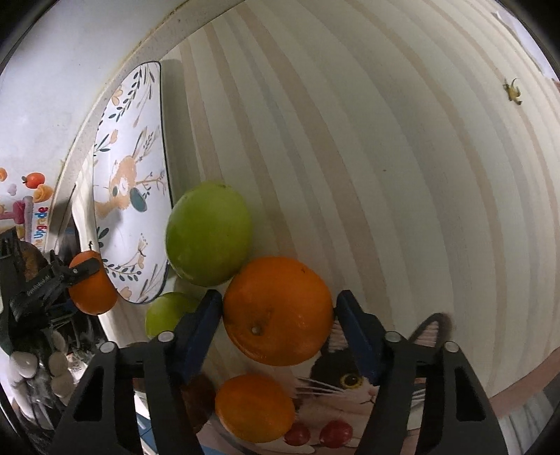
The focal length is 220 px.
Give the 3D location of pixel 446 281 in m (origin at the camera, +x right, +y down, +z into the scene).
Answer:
(0.103, 0.027, 0.102)

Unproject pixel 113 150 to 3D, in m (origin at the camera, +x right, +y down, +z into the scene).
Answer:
(-0.210, -0.111, 0.198)

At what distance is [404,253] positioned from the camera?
11.1 cm

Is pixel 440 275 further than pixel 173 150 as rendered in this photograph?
No

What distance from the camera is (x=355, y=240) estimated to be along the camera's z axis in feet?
0.399

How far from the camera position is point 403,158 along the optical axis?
0.106m

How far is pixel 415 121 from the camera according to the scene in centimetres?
9.9

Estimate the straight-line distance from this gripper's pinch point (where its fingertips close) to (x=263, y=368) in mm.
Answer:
76

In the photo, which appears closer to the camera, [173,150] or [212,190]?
[212,190]

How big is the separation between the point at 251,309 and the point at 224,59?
0.203 meters

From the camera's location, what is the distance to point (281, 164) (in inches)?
5.24

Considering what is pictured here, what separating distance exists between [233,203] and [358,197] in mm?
70

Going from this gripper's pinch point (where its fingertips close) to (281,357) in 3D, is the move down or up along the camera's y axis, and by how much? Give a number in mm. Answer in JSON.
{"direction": "down", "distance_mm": 24}

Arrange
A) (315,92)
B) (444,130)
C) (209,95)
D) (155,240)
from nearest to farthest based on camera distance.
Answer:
(444,130)
(315,92)
(209,95)
(155,240)

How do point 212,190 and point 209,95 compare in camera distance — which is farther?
point 209,95

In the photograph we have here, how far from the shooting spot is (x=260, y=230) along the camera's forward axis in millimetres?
143

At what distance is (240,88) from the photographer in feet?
0.453

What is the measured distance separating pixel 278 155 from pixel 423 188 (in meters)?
0.093

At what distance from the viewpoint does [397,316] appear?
115 millimetres

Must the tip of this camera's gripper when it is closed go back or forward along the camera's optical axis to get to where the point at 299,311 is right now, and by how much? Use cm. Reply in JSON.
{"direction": "back", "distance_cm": 3.5}

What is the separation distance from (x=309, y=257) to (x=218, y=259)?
56 millimetres

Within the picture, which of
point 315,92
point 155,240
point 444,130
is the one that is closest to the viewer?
point 444,130

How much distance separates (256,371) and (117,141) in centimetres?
30.0

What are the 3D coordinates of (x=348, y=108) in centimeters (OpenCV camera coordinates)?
(4.4, -8.1, 11.4)

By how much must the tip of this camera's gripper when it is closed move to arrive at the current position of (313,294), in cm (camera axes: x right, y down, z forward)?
(1.5, -1.0, -3.0)

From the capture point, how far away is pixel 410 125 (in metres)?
0.101

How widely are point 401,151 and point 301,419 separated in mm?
228
